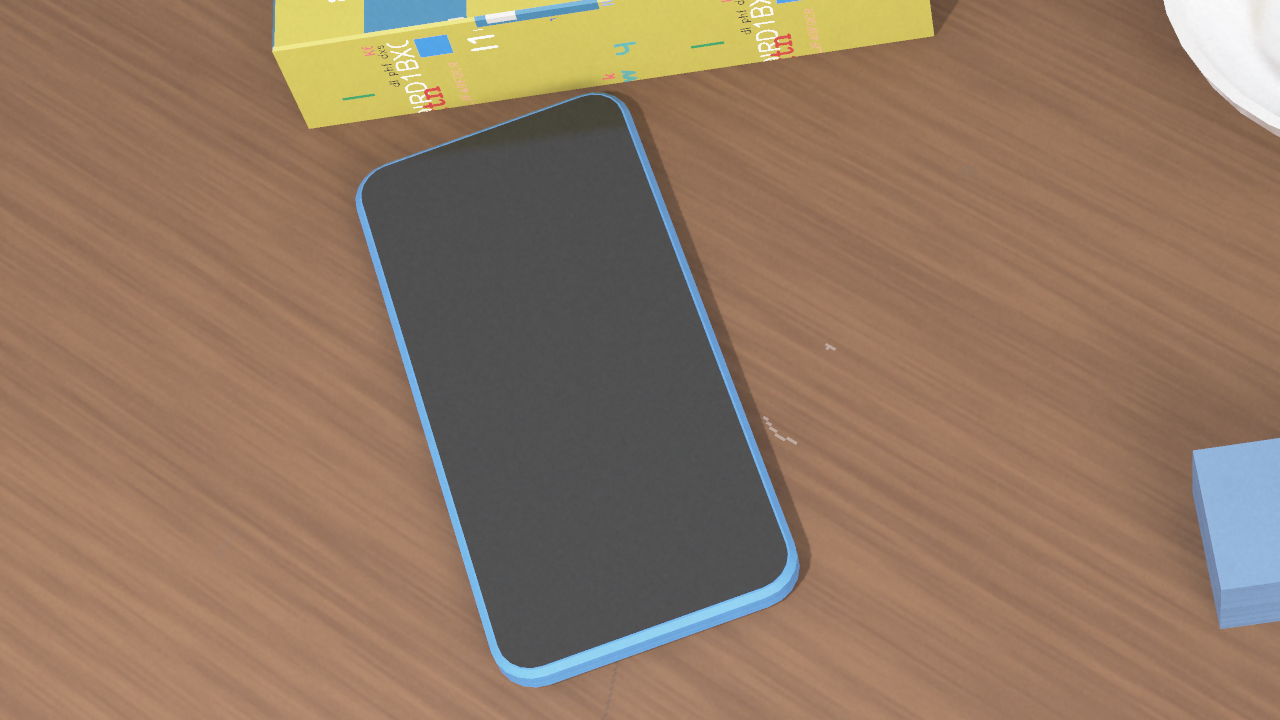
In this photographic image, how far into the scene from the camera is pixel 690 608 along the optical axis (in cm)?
62.9

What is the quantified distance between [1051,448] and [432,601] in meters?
0.152

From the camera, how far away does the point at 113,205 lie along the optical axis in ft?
2.386

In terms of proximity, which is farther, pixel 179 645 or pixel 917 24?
pixel 917 24

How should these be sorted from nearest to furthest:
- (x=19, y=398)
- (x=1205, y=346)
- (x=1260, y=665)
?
1. (x=1260, y=665)
2. (x=1205, y=346)
3. (x=19, y=398)

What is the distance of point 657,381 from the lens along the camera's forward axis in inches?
26.02

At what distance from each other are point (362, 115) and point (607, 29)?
73mm

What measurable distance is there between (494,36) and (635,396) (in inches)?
4.17

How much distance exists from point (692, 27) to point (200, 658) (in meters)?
0.203

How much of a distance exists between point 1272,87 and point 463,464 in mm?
221

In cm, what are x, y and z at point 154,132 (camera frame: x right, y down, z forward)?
(-13.2, -6.2, 73.7)

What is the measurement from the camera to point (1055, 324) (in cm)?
66.0

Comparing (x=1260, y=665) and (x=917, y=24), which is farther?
(x=917, y=24)

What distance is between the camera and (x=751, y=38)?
2.312 feet

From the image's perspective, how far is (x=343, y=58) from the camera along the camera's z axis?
702 mm

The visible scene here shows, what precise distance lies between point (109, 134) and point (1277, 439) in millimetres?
325

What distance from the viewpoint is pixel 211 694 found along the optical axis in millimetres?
648

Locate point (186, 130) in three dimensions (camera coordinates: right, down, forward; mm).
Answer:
(-123, -62, 736)

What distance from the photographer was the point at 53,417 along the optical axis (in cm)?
69.6

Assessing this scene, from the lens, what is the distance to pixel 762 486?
0.642m

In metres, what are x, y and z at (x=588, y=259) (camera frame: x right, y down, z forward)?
(-0.013, -0.025, 0.682)

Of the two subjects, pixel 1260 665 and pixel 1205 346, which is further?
pixel 1205 346

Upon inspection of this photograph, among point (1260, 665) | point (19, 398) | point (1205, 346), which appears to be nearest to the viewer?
point (1260, 665)
